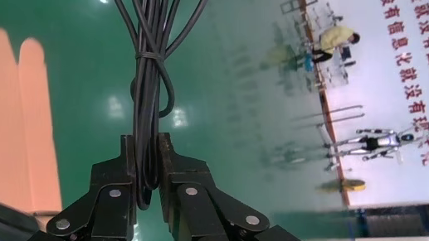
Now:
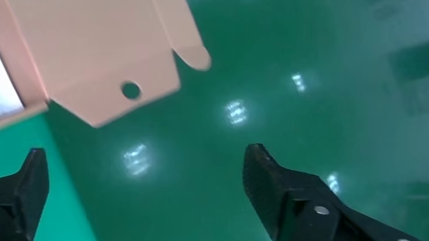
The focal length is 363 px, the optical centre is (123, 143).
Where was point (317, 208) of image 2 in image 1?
on the gripper
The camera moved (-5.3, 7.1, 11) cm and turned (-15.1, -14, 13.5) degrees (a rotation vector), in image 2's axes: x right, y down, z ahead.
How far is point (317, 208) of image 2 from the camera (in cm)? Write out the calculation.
In image 1: it moves with the camera, so can't triangulate
Depth by eye ~ 10.6 cm
